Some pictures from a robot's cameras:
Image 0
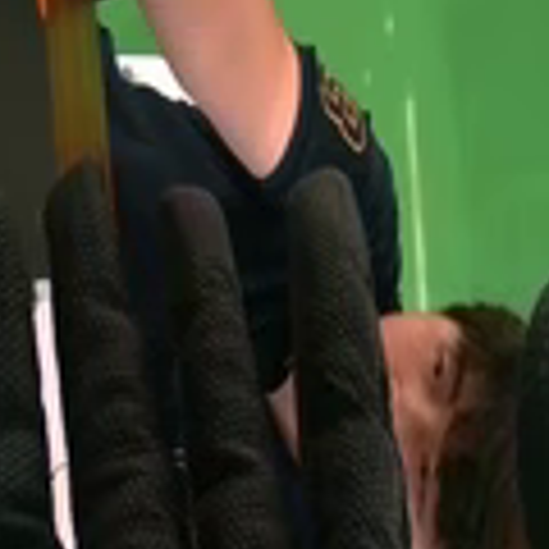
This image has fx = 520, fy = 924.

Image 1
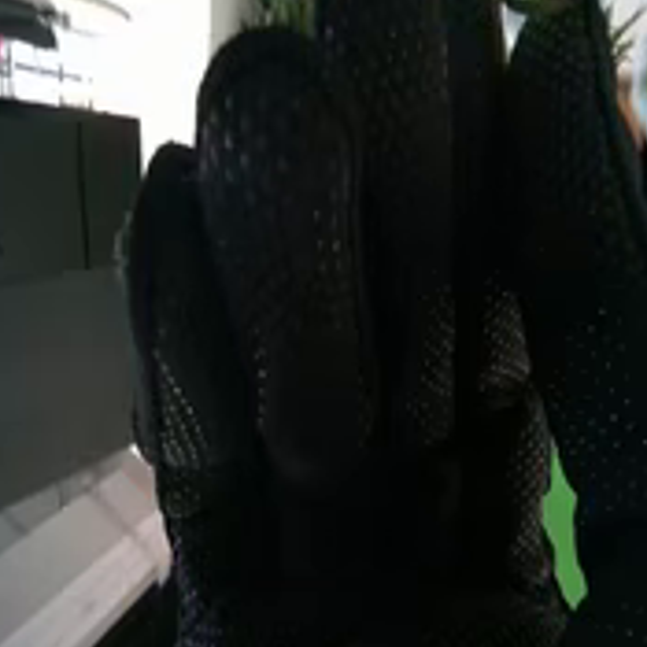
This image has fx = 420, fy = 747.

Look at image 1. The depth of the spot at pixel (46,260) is 70 centimetres.
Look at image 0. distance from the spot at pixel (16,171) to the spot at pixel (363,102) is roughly 133 centimetres
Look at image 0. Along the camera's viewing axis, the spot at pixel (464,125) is 155 centimetres out.
